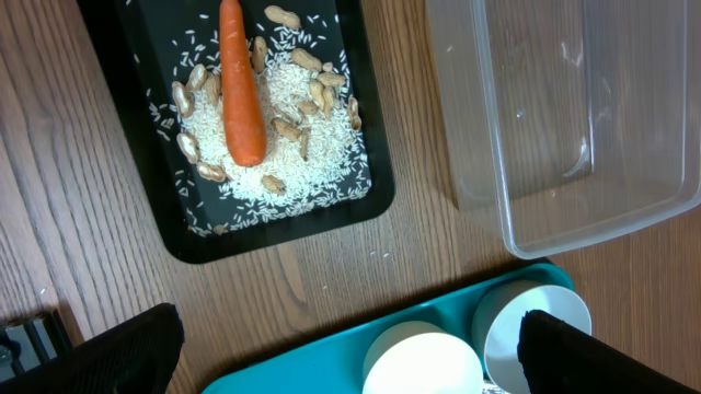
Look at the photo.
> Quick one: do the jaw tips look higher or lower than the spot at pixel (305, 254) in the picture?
In the picture, the jaw tips appear lower than the spot at pixel (305, 254).
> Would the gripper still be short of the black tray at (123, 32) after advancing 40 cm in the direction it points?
No
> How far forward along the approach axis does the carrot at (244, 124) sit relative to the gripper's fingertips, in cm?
That'd be 19.4 cm.
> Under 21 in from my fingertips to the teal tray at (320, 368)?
Yes
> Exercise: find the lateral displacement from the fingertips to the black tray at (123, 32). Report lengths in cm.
17.3 cm to the left.
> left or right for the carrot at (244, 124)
Left, I think.
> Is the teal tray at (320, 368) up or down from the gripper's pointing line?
The gripper should go down.
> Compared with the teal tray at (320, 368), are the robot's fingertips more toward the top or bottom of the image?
The robot's fingertips are closer to the top edge than the teal tray at (320, 368).
